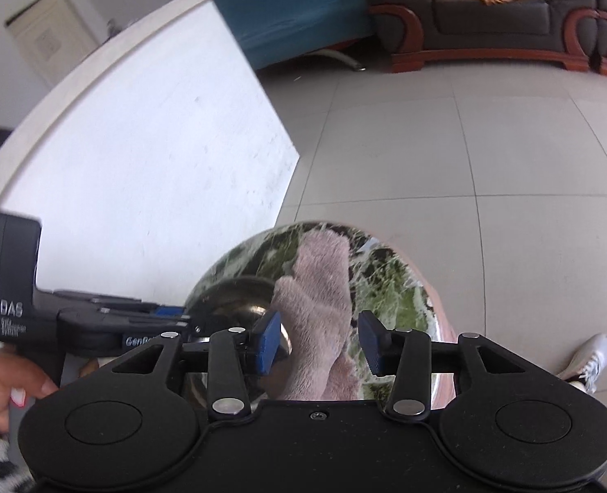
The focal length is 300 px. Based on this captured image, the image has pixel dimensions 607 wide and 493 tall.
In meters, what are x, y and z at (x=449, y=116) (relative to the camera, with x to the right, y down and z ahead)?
(0.617, -0.554, 1.109)

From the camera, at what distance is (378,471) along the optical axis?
0.040 m

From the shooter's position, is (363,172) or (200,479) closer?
(200,479)

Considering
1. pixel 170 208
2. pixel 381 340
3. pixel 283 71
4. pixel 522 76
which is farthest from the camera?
pixel 283 71

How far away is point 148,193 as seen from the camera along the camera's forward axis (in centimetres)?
63.3

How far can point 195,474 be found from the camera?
38 mm

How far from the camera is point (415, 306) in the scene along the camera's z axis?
0.253 m

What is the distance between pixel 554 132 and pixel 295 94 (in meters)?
1.411

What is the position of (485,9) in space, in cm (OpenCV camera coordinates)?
(86.6, -116.0, 94.3)

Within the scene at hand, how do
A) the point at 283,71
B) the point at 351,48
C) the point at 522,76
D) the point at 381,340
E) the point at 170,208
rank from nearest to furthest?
1. the point at 381,340
2. the point at 170,208
3. the point at 522,76
4. the point at 351,48
5. the point at 283,71

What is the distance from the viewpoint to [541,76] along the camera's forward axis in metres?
1.034

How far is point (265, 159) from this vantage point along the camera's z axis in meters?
1.069

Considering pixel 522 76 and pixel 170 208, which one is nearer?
pixel 170 208

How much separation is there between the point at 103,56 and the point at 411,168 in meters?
1.008

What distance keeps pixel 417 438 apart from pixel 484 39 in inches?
69.52

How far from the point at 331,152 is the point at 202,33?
0.717 meters

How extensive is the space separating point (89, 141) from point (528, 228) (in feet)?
3.772

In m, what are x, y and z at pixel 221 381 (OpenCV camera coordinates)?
(-0.020, 0.033, 0.068)

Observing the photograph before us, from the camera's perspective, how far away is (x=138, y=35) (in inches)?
19.18

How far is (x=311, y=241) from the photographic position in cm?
31.7

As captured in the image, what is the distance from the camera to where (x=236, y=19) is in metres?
1.678

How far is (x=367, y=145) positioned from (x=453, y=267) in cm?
64.5

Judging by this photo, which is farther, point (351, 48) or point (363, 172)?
point (351, 48)
